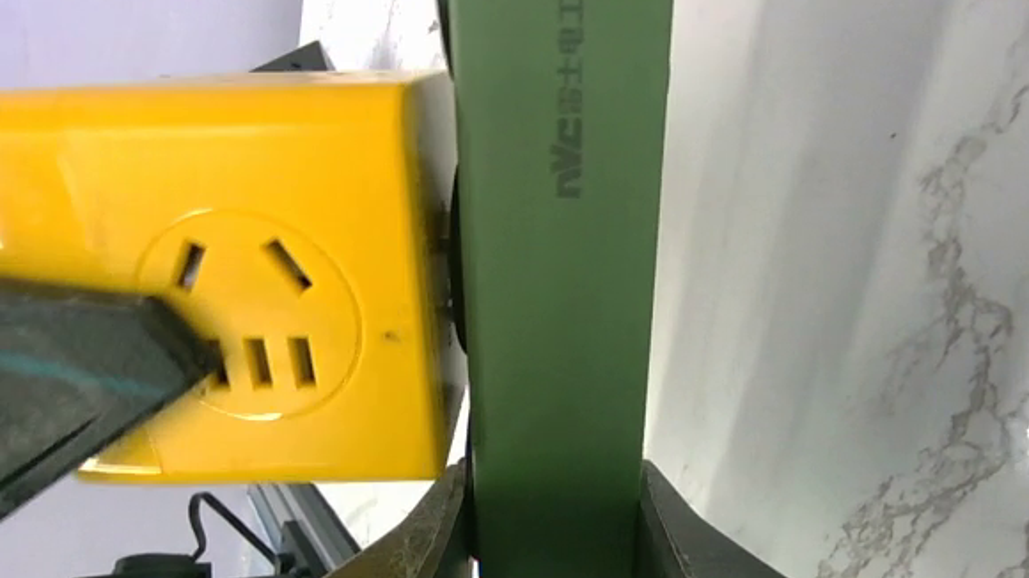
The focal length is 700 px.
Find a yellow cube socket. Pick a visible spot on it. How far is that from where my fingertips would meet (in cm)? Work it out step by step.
Where the fingertips would meet: at (555, 476), depth ≈ 14.9 cm
Yellow cube socket: at (274, 204), depth ≈ 8.7 cm
Ahead = object depth - fingertip depth = 8.7 - 14.9 = -6.2 cm
Right of the fingertips ≈ -3.5 cm
Down from the fingertips ≈ -4.3 cm
Total distance = √(ahead² + right² + down²) = √((-6.2)² + (-3.5)² + (-4.3)²) = 8.3 cm
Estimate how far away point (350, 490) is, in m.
0.465
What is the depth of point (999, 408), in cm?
12.9
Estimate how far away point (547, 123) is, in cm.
9.3
